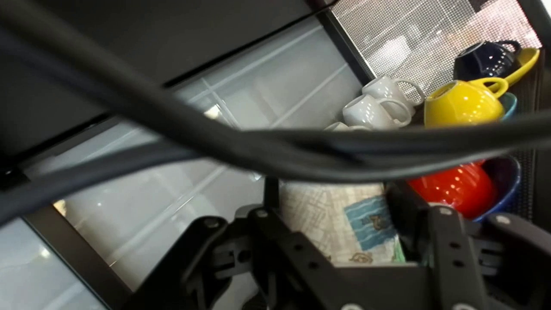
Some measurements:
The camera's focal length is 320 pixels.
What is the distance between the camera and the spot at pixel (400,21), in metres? 1.081
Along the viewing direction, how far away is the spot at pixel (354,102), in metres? 0.611
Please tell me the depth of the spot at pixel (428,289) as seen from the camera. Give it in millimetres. 86
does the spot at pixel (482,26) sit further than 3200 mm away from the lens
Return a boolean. False
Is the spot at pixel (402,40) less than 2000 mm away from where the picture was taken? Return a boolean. True
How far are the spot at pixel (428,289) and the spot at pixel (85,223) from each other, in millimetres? 363
